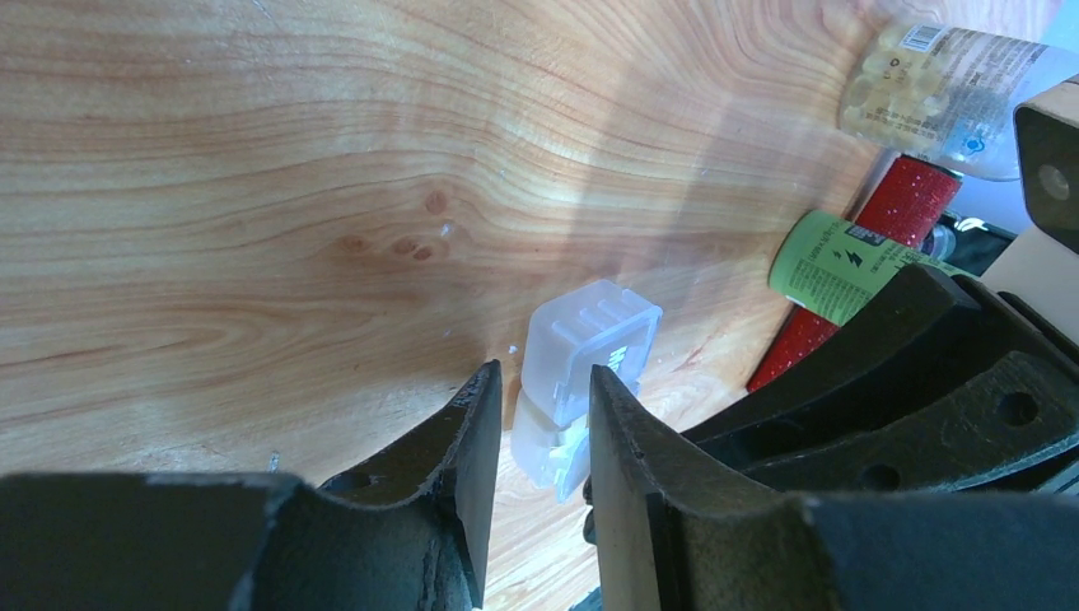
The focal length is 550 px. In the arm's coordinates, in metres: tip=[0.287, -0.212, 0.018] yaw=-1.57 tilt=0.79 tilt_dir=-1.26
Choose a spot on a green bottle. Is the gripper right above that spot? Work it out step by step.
Green bottle: pixel (837, 261)
Where the gripper would land: (544, 374)
Gap right in the image ≈ 0.188 m
Gap up in the image ≈ -0.041 m (as if seen from straight overhead; perspective puts the point's pixel above the landing spot)
Image right, in the arm's axes = (cos(yaw), sin(yaw)) = (cos(-1.57), sin(-1.57)) = (0.001, -1.000)
Image up, in the arm's axes = (-sin(yaw), cos(yaw)) = (1.000, 0.001)
Move = gap right × image right + gap up × image up = 0.188 × (0.001, -1.000) + (-0.041) × (1.000, 0.001) = (-0.041, -0.188) m
Goal = tip + move = (0.287, -0.212) + (-0.041, -0.188) = (0.246, -0.400) m
Length of the move = √((-0.041)² + (-0.188)²) = 0.192 m
Lined up (within 0.02 m)? 0.192 ≥ 0.02, so no
